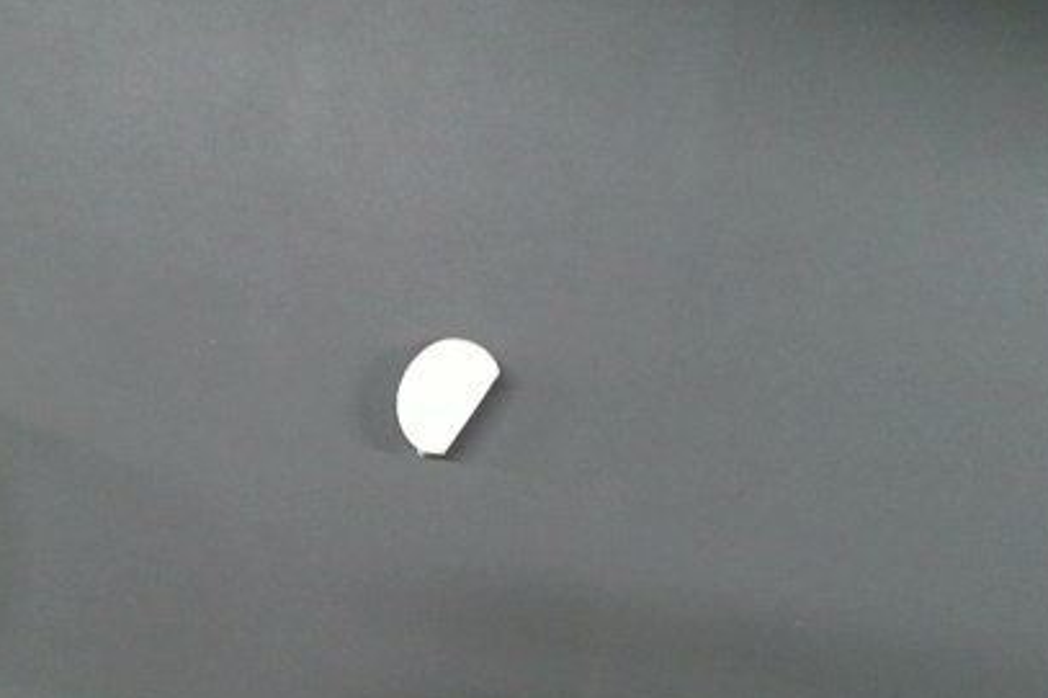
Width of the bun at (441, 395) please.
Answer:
Close to 44 mm.
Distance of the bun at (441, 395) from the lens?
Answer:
It's 530 mm away.
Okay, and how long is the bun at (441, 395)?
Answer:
My estimate is 65 mm.
